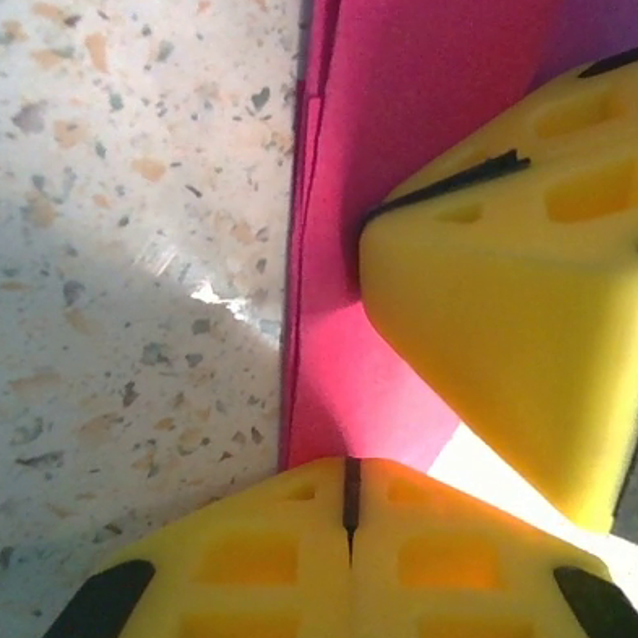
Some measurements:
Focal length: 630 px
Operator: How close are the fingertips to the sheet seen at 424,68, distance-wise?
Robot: Roughly 61 mm.
